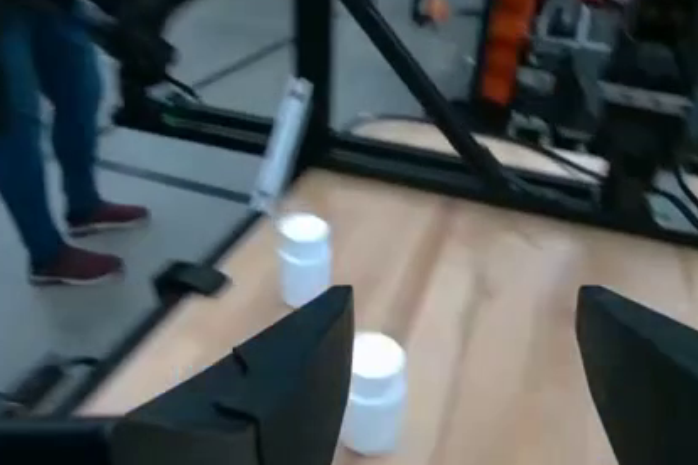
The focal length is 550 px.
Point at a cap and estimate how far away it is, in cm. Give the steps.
Position in the image: (376, 351)
Edge pixels: (378, 334), (378, 396)
Apparent size = 396 − 334 = 62 px
True size ≈ 3.6 cm
Distance from the camera = focal length × true size ÷ apparent size = 550 × 3.6 ÷ 62 = 31.9 cm
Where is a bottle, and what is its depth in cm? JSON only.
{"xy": [368, 430], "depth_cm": 32.8}
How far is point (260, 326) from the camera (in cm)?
42.5
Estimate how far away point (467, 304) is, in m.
0.468
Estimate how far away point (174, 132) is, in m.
0.679
